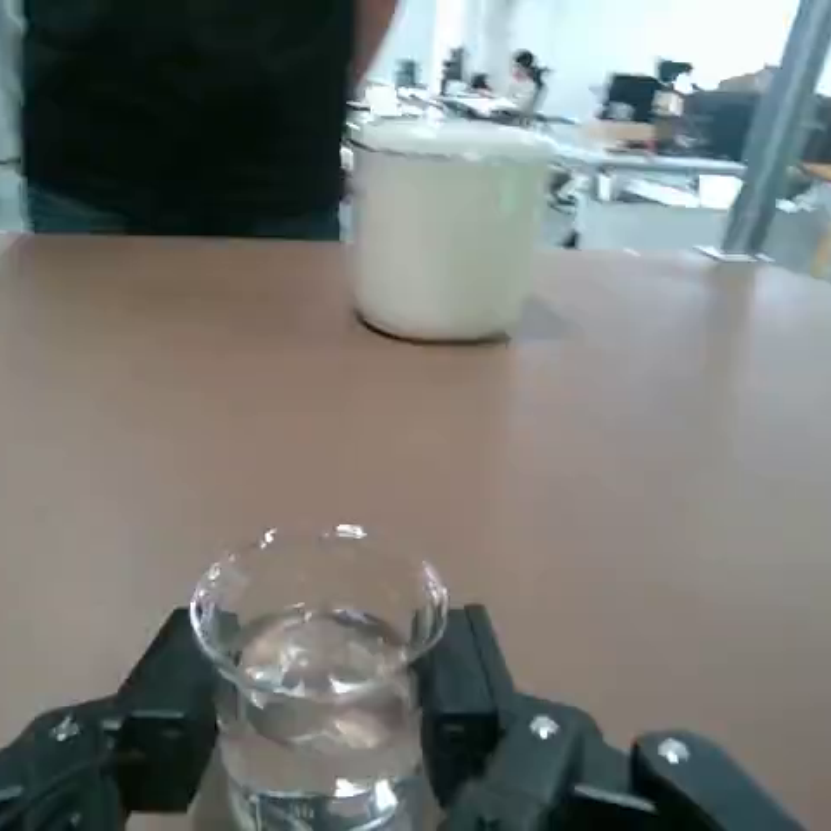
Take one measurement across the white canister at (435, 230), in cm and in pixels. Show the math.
Actual span ≈ 12.3 cm
Edge pixels: (356, 227), (538, 234)
Span in pixels = √((538 - 356)² + (234 - 227)²) = 182 px
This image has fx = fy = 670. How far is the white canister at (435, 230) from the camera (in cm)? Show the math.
Distance = focal length × actual span / span in pixels = 670 × 12.3 / 182 = 45.3 cm
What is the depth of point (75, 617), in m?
0.22
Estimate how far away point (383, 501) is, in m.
0.29
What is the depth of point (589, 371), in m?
0.44
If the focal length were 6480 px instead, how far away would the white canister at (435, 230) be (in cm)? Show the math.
Distance = focal length × actual span / span in pixels = 6480 × 12.3 / 182 = 437.9 cm
